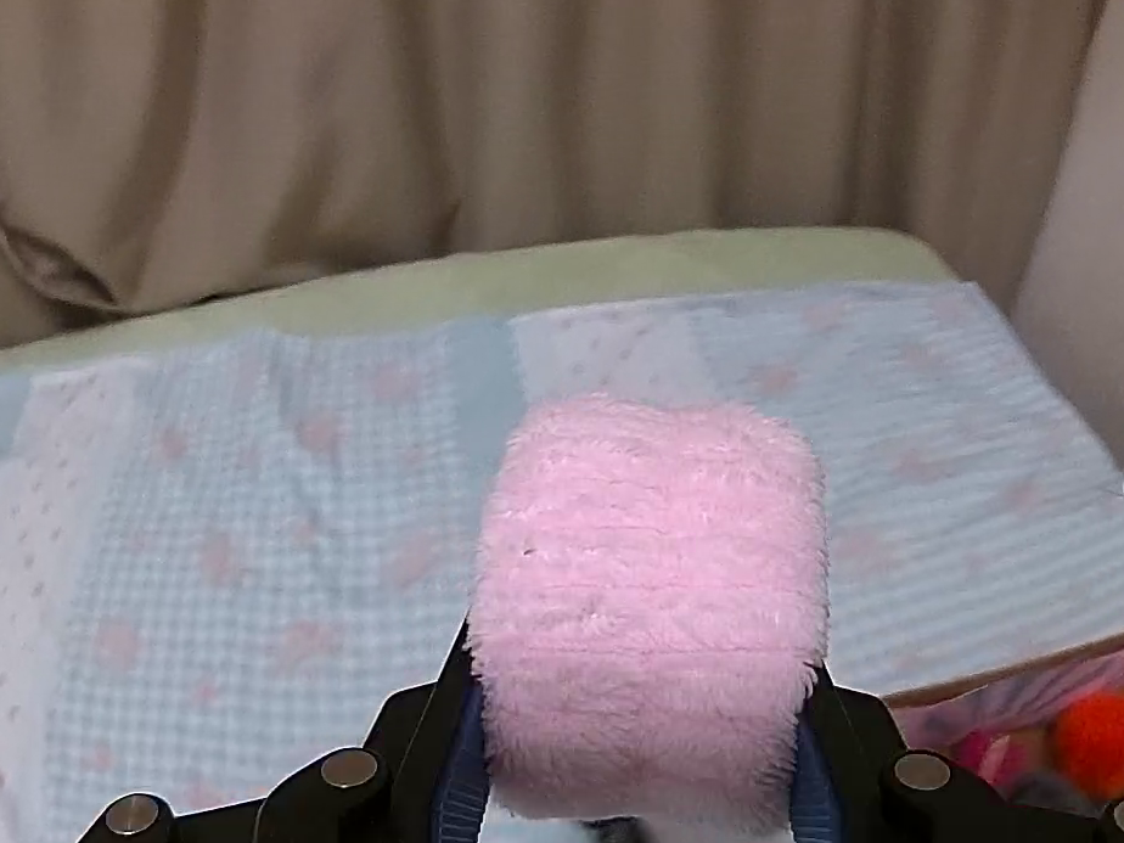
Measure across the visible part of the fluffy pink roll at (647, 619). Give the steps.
Physical size ≈ 6.7 cm
Opposite edges: (635, 816), (662, 407)
Apparent size = √((662 - 635)² + (816 - 407)²) = 410 px
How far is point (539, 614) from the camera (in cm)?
10.3
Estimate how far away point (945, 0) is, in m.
0.732
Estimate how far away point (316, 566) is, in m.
0.549
